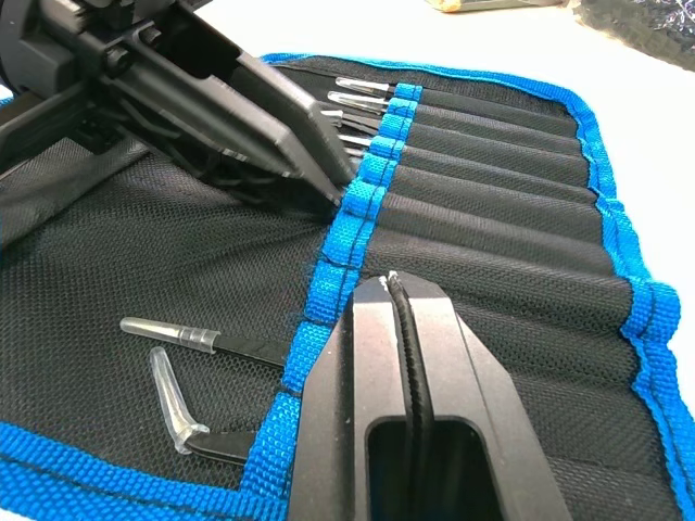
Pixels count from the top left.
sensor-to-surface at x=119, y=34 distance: 11.0 centimeters.
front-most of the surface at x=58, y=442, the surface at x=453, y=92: The surface at x=58, y=442.
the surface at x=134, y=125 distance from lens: 12.1 centimeters.
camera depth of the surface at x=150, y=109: 11.1 centimeters.
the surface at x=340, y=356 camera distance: 6.9 centimeters.
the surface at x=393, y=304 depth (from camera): 8.1 centimeters.
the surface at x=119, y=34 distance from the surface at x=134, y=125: 2.3 centimeters.
